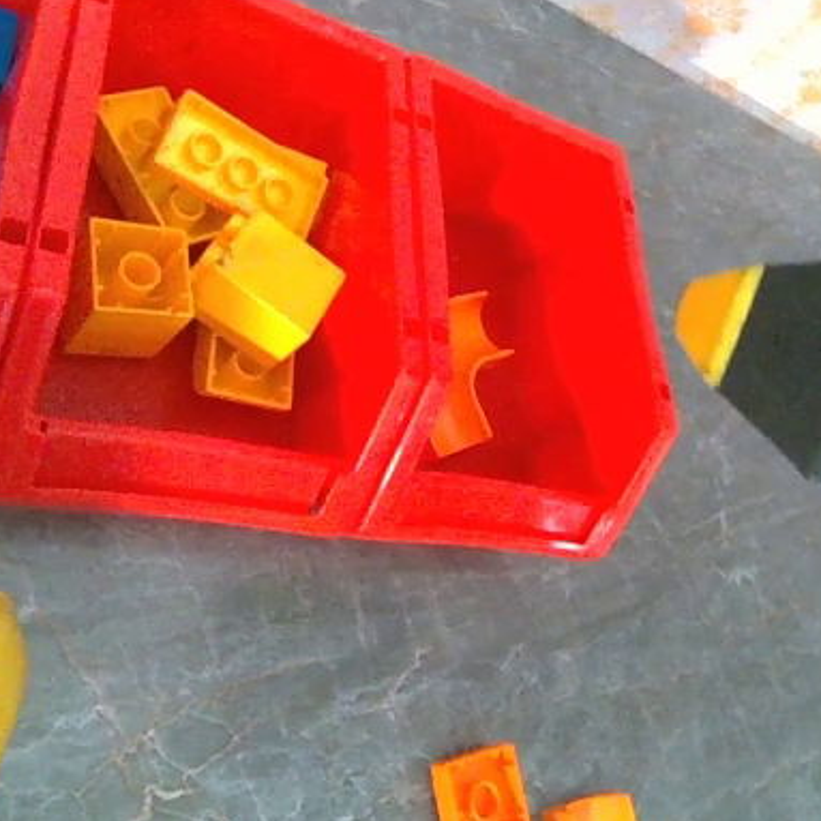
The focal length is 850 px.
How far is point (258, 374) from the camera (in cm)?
29.9
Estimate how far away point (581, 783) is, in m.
0.336
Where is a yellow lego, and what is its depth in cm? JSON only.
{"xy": [131, 294], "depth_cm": 26.5}
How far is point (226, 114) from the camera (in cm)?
31.1
